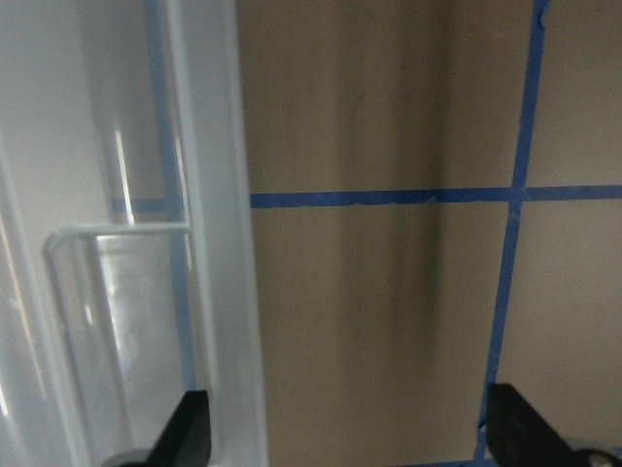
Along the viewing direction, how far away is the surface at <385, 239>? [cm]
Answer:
32 centimetres.
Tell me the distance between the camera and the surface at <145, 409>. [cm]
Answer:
Roughly 34 centimetres from the viewpoint.
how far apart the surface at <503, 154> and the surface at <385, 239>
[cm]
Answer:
Estimated: 10 centimetres.
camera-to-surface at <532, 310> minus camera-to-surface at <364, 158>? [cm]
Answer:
Approximately 5 centimetres.
